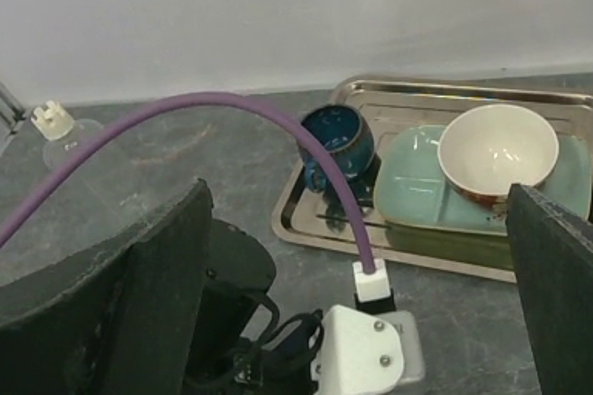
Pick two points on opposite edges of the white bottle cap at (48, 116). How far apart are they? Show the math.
Real size ≈ 3.9 cm
Edge pixels: (38, 106), (65, 134)
Size in pixels = sqrt((65 - 38)^2 + (134 - 106)^2) = 39 px
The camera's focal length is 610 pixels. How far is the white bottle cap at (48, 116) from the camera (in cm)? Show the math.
Distance from the camera = focal length * real size / size in pixels = 610 * 3.9 / 39 = 61.0 cm
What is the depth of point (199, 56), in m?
0.85
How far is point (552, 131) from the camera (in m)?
0.59
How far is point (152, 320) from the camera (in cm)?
10.6
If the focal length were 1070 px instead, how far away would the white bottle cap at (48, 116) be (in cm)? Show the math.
Distance from the camera = focal length * real size / size in pixels = 1070 * 3.9 / 39 = 107.0 cm
